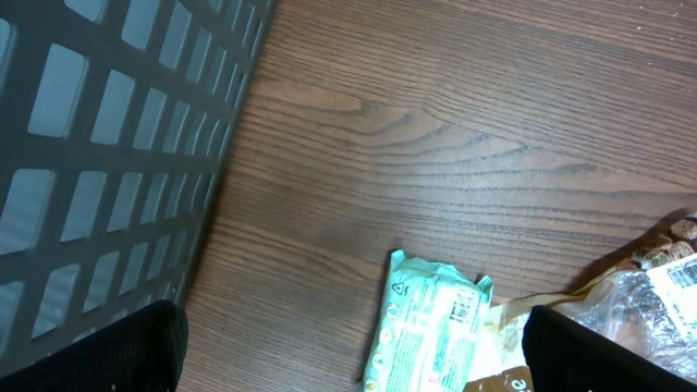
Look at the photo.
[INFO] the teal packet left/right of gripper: right
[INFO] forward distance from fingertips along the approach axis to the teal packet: 0.13 meters
